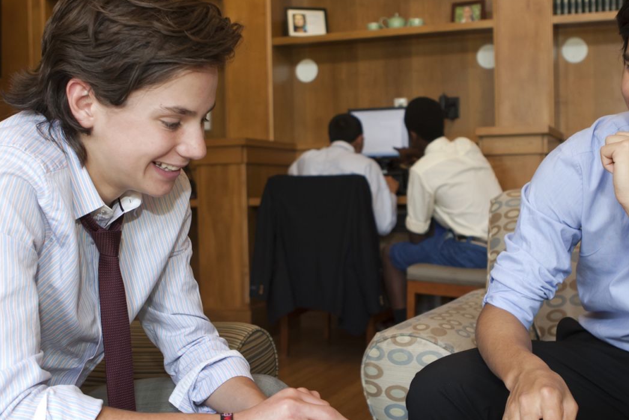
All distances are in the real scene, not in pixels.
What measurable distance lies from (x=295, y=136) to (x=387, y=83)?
663 millimetres

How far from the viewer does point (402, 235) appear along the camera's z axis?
4.56m

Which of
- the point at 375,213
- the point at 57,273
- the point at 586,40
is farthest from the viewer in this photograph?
the point at 586,40

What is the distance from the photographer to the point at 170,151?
1145mm

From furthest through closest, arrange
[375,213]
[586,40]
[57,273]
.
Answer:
[586,40]
[375,213]
[57,273]

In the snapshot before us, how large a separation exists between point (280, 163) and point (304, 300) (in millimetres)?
1320

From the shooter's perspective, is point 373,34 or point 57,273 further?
point 373,34

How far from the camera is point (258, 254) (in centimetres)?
378

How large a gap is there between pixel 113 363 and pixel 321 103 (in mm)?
4096

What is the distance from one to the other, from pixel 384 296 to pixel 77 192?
9.94 ft

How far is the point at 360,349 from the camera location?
4021 mm

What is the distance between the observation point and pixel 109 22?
3.60ft

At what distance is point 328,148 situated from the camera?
13.5ft

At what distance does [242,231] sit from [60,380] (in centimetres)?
314

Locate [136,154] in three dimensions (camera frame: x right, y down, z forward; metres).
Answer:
(-0.24, -0.07, 1.12)

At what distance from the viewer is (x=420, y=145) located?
4.37 meters

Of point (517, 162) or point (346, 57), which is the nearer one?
point (517, 162)

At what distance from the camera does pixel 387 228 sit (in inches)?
155

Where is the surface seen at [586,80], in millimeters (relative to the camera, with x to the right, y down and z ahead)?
(1526, -721, 4682)

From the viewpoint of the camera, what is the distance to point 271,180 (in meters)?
3.80

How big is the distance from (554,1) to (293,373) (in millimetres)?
2397

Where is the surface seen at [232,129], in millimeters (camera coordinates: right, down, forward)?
(-491, -480, 4996)

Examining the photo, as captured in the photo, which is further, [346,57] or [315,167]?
[346,57]
